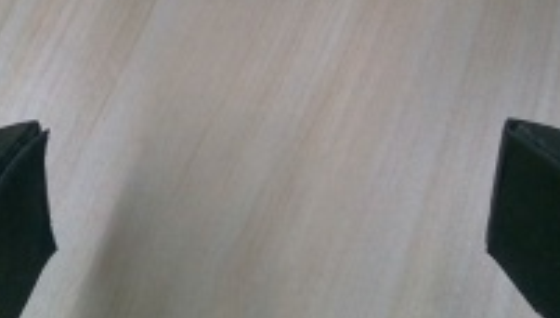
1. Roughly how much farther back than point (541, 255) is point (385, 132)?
7.1 cm
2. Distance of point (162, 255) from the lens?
14.2 cm
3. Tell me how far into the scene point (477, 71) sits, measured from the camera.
16.7 cm
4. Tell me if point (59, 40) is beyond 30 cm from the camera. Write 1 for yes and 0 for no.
0
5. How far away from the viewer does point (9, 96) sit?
14.1 cm
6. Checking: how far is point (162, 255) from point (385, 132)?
6.4 cm
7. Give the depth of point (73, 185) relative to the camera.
14.1 cm
